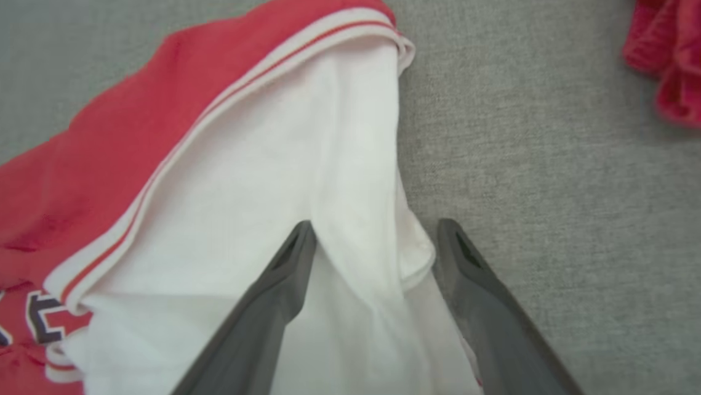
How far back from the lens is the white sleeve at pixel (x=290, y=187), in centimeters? 11 centimeters
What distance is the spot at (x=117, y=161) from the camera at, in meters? 0.12 meters
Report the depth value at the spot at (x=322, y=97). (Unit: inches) 4 inches
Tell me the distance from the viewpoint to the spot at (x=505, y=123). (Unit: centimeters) 11 centimeters
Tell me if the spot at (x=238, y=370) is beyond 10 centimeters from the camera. No
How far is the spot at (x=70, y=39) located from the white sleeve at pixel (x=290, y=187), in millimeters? 166 millimeters
